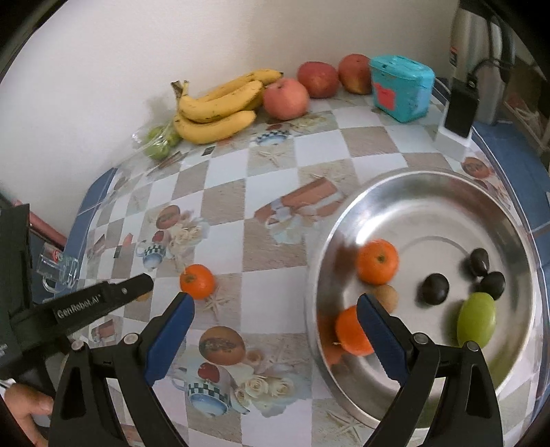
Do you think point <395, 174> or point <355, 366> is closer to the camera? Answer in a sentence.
I'd say point <355, 366>.
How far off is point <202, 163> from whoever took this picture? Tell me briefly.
Somewhere near 30.7 cm.
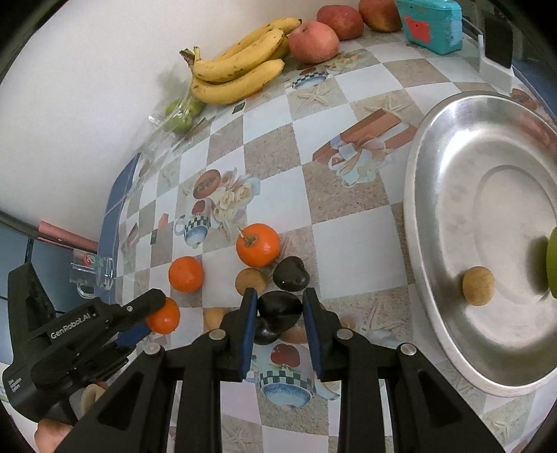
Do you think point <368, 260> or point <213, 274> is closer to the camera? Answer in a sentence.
I'd say point <368, 260>.
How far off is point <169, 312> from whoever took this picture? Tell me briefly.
Somewhere near 16.0 cm.
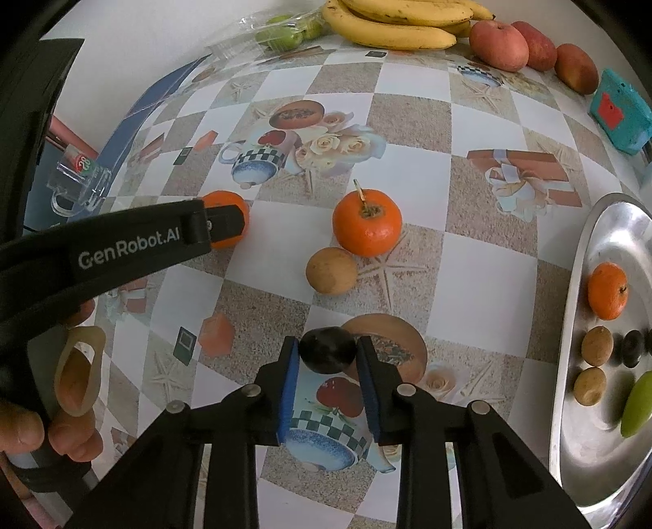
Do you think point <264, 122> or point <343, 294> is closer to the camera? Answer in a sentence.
I'd say point <343, 294>.
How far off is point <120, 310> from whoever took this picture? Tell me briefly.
Somewhere near 18.8 cm.
